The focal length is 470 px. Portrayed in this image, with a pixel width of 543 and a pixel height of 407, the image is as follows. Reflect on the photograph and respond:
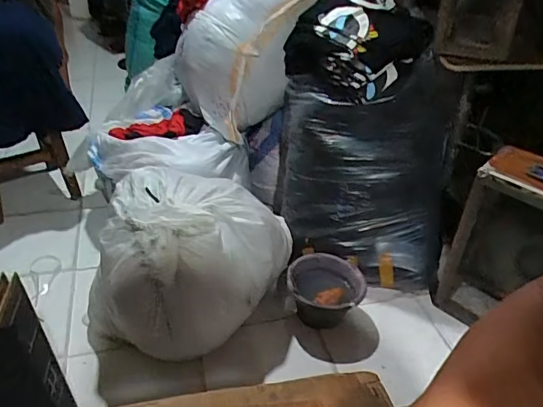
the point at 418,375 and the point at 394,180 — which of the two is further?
the point at 394,180

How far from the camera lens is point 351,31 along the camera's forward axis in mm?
1620

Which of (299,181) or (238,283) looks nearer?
(238,283)

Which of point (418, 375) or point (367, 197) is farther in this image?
point (367, 197)

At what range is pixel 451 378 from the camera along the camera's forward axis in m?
0.374

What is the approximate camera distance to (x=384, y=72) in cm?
155.5

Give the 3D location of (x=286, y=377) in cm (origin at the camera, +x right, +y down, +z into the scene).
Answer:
(4.4, 53.0, 143.5)

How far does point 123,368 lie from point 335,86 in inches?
44.68

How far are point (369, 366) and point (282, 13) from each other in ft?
4.118

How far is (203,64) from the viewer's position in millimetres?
1903

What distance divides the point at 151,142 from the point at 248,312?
2.682ft

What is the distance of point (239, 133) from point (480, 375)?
1707 mm

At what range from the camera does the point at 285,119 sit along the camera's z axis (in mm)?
1994

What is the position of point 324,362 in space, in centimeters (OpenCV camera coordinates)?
(16.7, 49.9, 148.2)

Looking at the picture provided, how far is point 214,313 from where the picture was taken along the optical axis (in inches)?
52.64

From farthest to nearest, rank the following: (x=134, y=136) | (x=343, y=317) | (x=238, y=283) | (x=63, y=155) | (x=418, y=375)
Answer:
(x=63, y=155), (x=134, y=136), (x=343, y=317), (x=418, y=375), (x=238, y=283)

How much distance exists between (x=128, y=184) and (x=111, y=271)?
28.7 cm

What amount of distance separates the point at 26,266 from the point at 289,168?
1.124 metres

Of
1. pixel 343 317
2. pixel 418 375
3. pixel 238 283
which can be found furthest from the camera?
pixel 343 317

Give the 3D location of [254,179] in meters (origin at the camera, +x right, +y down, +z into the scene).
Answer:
(-0.078, -0.105, 2.097)

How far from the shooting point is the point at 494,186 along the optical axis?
4.621 feet

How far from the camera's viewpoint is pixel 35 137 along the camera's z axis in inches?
85.02

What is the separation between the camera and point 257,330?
1609 millimetres
